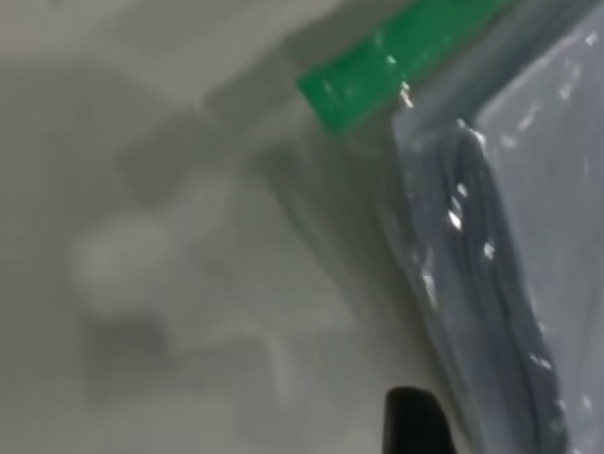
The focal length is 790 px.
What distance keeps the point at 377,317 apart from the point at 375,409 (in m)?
0.022

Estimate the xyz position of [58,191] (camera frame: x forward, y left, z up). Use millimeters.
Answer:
(154, 47, 7)

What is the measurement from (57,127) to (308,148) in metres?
0.055

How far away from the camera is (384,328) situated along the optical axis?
0.616 ft

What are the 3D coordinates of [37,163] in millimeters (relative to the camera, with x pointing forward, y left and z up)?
(153, 51, 12)

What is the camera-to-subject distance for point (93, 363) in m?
0.156

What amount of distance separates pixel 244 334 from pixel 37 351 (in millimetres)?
43

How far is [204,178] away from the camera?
0.167 meters

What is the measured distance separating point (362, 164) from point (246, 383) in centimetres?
5.7

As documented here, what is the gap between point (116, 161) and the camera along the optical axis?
0.159 m

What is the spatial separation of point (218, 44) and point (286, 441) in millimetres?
88

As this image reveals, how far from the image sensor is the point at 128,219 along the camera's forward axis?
15.9 cm

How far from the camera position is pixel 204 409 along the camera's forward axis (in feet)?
0.546

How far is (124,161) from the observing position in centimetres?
16.0

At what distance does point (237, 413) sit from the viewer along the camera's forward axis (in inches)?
6.68

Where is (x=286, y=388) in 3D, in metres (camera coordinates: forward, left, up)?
(0.175, 0.003, -0.036)

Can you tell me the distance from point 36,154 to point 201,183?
3.3 cm

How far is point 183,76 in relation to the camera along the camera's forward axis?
0.166 m
